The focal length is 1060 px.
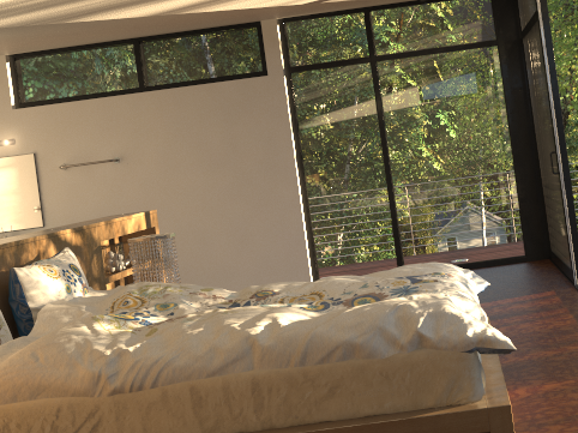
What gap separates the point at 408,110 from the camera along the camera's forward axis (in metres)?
9.53

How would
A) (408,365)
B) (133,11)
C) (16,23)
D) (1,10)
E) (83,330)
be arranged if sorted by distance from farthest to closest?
1. (133,11)
2. (16,23)
3. (1,10)
4. (83,330)
5. (408,365)

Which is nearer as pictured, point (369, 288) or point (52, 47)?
point (369, 288)

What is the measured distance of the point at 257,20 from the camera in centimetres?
951

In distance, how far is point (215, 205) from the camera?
9.74 meters

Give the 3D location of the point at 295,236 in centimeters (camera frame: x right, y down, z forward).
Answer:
(7, 18, 965)

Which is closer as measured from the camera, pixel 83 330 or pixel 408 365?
pixel 408 365

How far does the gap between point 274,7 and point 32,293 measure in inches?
123

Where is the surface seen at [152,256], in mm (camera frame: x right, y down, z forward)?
(-759, 218, 6212)

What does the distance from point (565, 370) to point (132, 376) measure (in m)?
2.24

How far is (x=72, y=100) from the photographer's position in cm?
994

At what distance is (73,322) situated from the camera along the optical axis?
424cm

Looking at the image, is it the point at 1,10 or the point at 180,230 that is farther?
the point at 180,230

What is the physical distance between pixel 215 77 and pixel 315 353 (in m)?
6.33

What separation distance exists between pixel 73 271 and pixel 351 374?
191 centimetres

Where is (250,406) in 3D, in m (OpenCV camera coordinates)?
(-0.13, 0.64, 3.72)

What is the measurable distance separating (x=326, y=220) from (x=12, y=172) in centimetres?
285

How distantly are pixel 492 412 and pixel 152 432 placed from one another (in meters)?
1.16

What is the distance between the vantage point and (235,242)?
9.73 meters

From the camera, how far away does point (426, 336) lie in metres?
3.63

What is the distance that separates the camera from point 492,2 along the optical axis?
30.7ft

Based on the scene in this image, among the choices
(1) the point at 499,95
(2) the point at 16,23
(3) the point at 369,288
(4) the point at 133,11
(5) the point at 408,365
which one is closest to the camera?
(5) the point at 408,365

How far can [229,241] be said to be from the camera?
9.74 m
